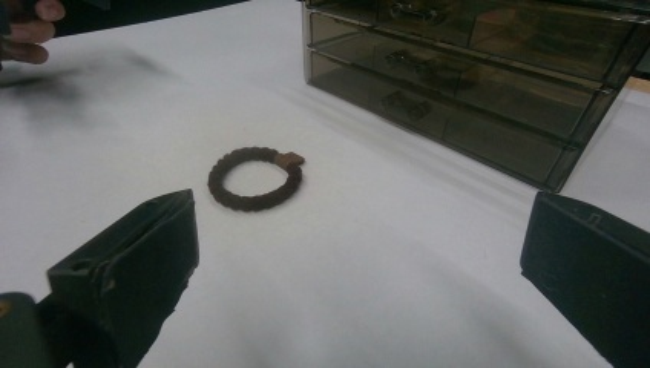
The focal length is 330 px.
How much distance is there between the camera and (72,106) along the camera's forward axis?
304 mm

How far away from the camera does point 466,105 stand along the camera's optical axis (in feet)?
0.724

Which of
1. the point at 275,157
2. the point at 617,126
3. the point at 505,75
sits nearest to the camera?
the point at 505,75

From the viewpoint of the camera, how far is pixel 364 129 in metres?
0.268

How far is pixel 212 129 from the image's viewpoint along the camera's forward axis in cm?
27.0

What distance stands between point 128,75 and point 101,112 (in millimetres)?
82

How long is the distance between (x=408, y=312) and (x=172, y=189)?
0.527 ft

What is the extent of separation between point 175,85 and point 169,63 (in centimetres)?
6.5

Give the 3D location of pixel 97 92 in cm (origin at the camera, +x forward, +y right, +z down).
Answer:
(32.5, -22.3, -8.9)

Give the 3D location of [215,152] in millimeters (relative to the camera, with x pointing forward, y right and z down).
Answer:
(246, -80, -23)

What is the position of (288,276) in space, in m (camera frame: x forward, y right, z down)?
(0.164, -0.018, 0.046)

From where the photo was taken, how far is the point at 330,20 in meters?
0.275

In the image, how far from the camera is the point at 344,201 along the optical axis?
20.4 centimetres

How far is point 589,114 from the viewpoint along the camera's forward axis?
0.174m

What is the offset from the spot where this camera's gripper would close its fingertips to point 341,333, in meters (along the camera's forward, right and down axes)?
(0.030, -0.002, 0.058)

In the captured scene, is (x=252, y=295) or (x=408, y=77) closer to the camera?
(x=252, y=295)

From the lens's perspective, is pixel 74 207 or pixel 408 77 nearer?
pixel 74 207

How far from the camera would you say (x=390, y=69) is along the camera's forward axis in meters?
0.253

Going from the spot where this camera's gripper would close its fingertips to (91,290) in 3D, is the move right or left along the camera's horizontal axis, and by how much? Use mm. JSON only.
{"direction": "left", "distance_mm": 47}

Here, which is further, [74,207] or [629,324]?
[74,207]

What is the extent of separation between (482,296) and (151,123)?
0.272 metres

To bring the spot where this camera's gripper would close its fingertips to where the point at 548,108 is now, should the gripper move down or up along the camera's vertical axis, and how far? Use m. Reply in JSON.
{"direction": "up", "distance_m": 0.049}

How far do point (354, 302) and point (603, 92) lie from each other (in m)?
0.162

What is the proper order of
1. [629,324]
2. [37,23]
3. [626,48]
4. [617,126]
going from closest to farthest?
[629,324] → [626,48] → [617,126] → [37,23]

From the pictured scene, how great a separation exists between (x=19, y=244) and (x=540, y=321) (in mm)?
267

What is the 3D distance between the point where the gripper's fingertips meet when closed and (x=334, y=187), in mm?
102

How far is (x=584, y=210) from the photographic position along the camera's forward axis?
0.244 feet
